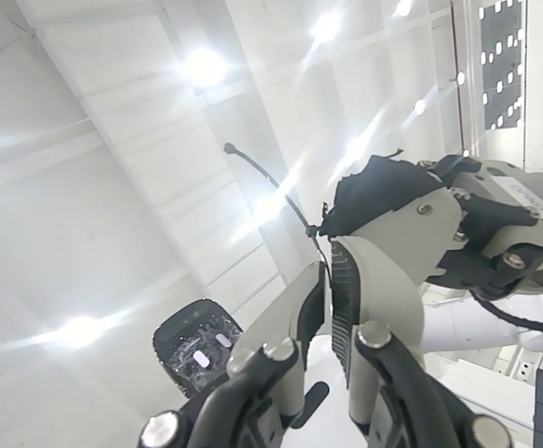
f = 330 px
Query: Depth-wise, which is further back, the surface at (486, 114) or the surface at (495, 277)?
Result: The surface at (486, 114).
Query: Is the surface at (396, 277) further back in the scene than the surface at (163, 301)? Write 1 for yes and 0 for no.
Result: 0
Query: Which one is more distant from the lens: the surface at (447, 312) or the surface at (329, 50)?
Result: The surface at (329, 50).
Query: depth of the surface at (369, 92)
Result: Roughly 4.36 m.
